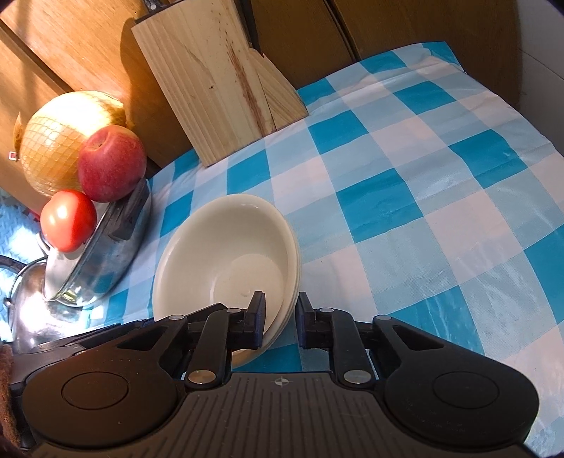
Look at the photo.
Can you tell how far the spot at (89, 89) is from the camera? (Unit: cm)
Roughly 26.5 cm.
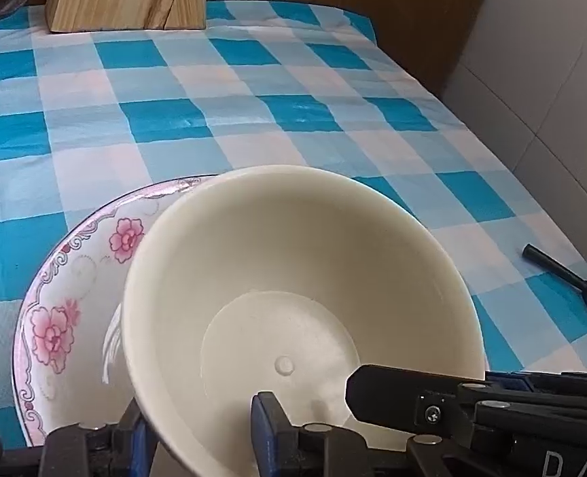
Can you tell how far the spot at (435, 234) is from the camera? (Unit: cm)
Roughly 33.5 cm.
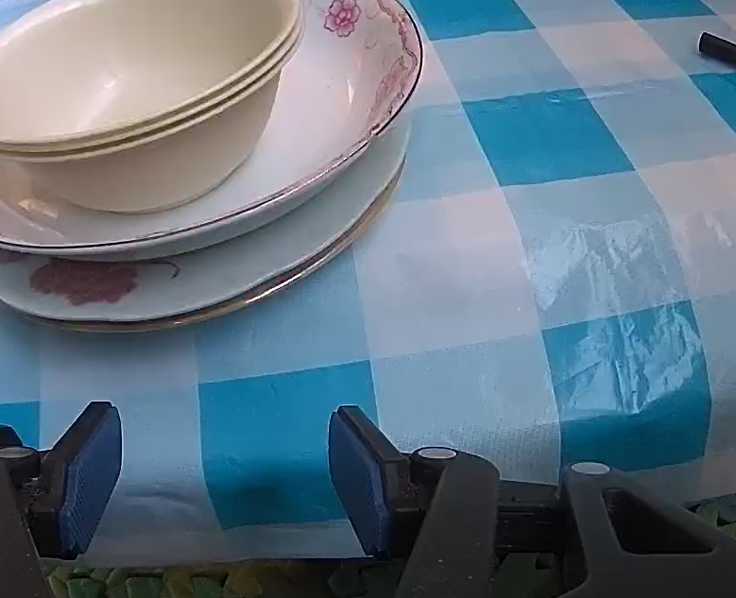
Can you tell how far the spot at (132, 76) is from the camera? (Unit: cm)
Roughly 24.0 cm.
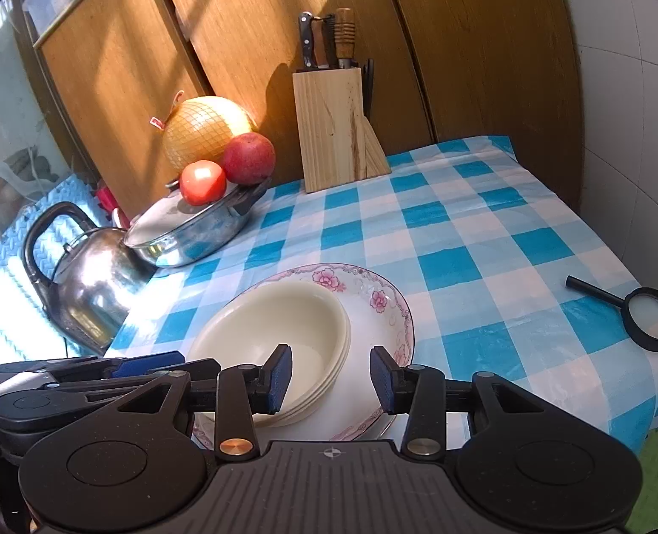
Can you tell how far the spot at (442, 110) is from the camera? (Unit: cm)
Roughly 51.7 cm.
